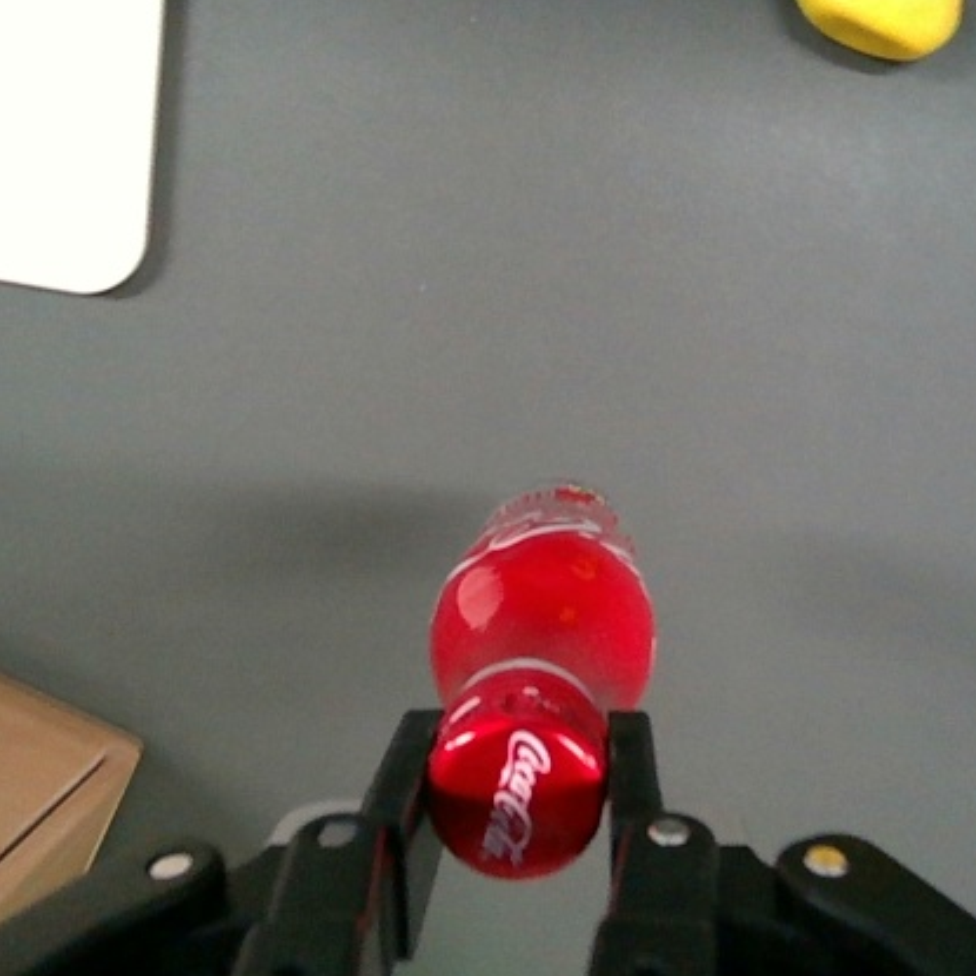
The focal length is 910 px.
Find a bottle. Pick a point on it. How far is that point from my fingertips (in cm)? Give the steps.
Where the fingertips would meet: at (513, 762), depth ≈ 15.5 cm
Bottle: at (542, 631), depth ≈ 16.9 cm
Ahead = object depth - fingertip depth = 16.9 - 15.5 = 1.4 cm
Right of the fingertips ≈ 0.4 cm
Down from the fingertips ≈ -2.0 cm
Total distance = √(ahead² + right² + down²) = √(1.4² + 0.4² + (-2.0)²) = 2.5 cm
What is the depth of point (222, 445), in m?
0.528
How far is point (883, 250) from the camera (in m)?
0.507
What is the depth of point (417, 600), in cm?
54.6
